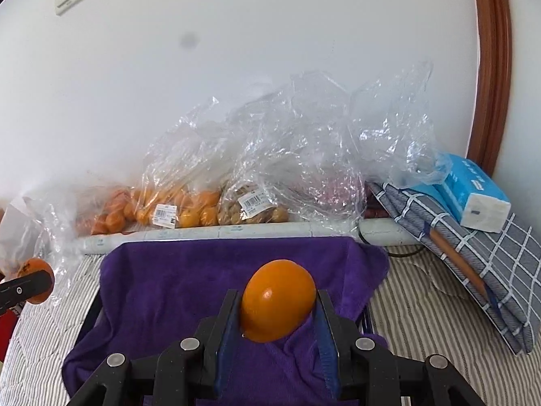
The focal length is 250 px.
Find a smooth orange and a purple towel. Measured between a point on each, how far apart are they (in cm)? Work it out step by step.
Smooth orange: pixel (277, 300), depth ≈ 10.2 cm
Purple towel: pixel (158, 289), depth ≈ 29.6 cm
Gap in the image plane ≈ 16.2 cm
Depth gap = 29.6 - 10.2 = 19.4 cm
Total distance = sqrt(gap in the image plane^2 + depth gap^2) = sqrt(16.2^2 + 19.4^2) = 25.3 cm
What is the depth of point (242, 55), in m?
0.321
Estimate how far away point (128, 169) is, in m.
0.426
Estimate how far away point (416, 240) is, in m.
0.301
